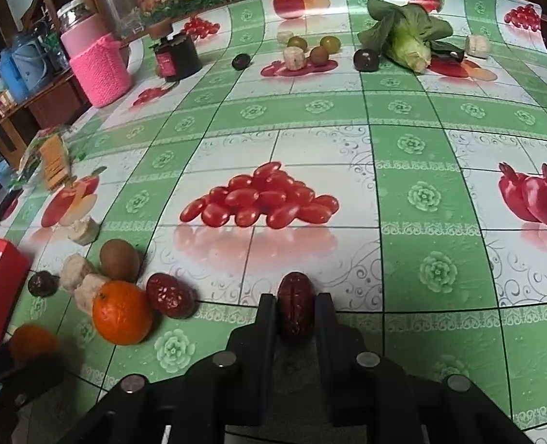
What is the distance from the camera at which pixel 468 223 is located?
5.36 inches

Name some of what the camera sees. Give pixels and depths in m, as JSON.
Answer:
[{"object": "dark fruit", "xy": [42, 284], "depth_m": 0.161}, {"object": "red date", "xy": [294, 306], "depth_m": 0.113}, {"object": "kiwi", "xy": [118, 259], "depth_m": 0.148}]

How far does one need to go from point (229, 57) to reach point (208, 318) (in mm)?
373

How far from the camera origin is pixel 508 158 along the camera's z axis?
15.8cm

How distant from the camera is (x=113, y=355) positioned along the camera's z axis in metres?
0.13

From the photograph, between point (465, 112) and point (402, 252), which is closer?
point (402, 252)

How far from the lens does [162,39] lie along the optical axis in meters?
0.33

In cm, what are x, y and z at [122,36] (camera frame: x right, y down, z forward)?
(-72.5, -87.2, 106.8)

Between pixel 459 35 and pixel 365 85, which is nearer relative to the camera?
pixel 365 85

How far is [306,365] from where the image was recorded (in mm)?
113

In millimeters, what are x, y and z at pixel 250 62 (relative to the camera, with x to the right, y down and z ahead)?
(-32, -205, 345)

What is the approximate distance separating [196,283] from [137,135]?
0.20 meters

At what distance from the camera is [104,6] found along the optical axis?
93.2 centimetres

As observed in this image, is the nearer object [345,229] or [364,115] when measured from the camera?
[345,229]

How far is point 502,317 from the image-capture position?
10.1 cm

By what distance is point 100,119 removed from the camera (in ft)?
1.17

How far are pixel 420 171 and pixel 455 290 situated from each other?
8.0 centimetres

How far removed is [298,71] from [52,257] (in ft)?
0.98
